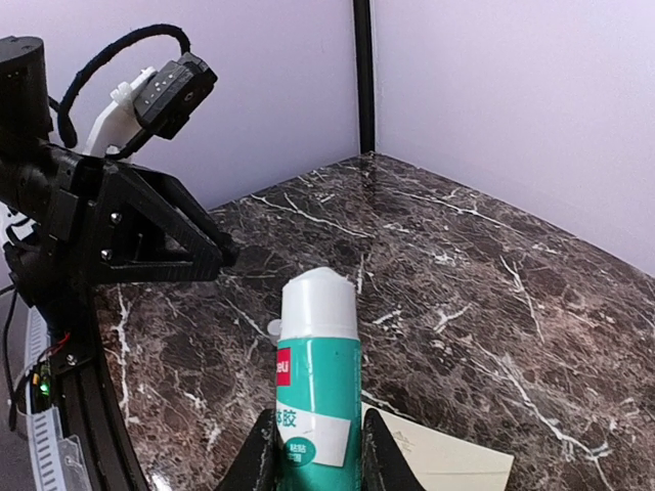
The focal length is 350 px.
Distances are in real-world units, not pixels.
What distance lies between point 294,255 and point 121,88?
379 mm

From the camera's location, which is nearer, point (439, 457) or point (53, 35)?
point (439, 457)

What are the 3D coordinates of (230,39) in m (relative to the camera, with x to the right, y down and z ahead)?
(-0.170, -0.402, 0.586)

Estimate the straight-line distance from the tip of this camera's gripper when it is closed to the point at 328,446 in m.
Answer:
0.021

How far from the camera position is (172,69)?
17.5 cm

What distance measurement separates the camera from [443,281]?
0.449 metres

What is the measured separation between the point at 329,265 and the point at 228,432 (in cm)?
27.1

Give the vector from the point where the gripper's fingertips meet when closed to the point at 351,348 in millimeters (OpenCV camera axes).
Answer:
(8, -26, -6)

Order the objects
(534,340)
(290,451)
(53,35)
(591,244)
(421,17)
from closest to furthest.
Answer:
1. (290,451)
2. (534,340)
3. (53,35)
4. (591,244)
5. (421,17)

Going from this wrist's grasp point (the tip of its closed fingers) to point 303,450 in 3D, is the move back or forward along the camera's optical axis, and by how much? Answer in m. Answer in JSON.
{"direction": "back", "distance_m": 0.021}

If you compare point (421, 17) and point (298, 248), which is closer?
point (298, 248)

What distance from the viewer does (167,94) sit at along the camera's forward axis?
7.00 inches

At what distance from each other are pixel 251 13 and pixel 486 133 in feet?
1.727

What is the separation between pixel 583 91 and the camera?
424 mm

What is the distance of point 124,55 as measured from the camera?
0.481 m

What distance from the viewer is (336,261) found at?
502mm

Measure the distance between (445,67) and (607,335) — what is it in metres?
0.579

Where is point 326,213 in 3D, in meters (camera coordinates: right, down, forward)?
(0.016, -0.059, 0.621)

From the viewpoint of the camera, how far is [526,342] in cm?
34.7

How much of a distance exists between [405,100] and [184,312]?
0.658m

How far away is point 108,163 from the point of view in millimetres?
158

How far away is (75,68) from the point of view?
1.428 ft

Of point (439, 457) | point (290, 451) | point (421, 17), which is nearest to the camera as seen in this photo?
point (290, 451)

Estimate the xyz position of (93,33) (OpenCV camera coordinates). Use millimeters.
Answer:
(-375, -356, 427)

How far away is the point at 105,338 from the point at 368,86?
78.5 centimetres

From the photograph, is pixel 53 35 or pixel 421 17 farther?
pixel 421 17

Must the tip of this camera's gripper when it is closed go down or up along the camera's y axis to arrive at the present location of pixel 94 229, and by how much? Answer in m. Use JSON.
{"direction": "up", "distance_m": 0.061}
